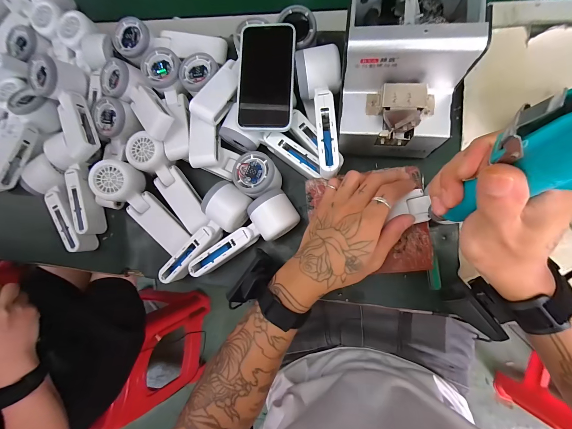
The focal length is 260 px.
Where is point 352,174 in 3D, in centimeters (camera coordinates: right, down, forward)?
(7.7, -4.6, 29.9)

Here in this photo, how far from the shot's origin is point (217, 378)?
0.958 feet

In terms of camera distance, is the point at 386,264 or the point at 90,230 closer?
the point at 386,264

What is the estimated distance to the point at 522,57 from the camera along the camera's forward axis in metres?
0.357

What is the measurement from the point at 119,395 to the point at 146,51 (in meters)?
0.781

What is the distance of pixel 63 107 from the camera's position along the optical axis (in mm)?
384

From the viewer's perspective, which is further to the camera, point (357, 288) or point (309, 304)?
point (357, 288)

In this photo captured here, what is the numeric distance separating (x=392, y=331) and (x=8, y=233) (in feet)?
2.552

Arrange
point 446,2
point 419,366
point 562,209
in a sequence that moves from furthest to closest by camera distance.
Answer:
point 419,366 → point 446,2 → point 562,209

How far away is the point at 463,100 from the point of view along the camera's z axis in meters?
0.362

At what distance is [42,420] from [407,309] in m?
0.557

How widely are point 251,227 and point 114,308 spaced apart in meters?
0.411

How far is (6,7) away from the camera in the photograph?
1.525 feet

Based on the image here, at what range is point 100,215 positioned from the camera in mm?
412

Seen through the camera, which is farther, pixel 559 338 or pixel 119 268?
pixel 119 268

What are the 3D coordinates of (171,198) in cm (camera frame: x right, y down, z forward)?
(-17.0, -2.4, 38.2)

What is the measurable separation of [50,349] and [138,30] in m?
0.510

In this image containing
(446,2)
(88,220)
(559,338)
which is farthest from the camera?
(88,220)

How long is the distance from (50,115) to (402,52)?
0.524 meters

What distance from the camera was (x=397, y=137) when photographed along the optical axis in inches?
12.04

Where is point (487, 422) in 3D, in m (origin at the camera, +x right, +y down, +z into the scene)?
(0.716, 0.739, 0.918)

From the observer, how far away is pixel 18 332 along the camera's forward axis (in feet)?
1.217

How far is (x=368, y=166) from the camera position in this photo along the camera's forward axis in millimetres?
374
